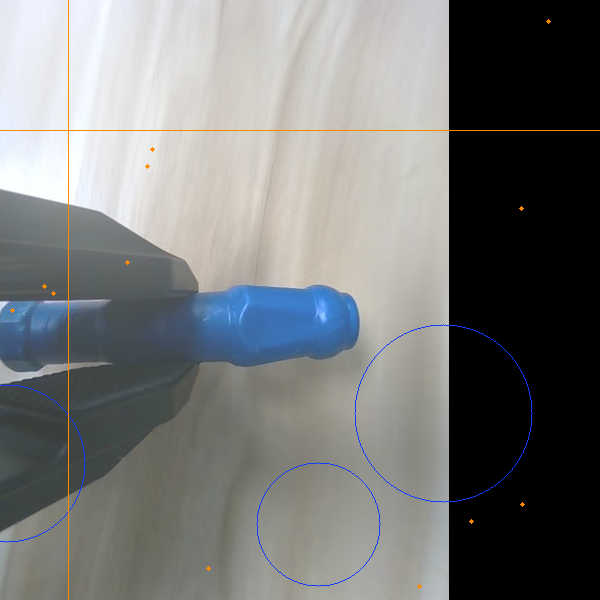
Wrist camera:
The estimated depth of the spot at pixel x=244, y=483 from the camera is 126 millimeters.
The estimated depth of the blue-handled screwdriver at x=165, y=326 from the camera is 86 millimeters.
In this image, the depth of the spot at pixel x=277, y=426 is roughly 127 millimeters.
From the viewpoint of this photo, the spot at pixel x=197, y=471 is 124 millimeters away.
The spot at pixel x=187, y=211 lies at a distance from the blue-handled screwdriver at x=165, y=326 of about 55 millimeters.
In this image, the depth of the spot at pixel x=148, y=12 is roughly 137 millimeters.
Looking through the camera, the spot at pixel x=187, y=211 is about 128 millimeters away.
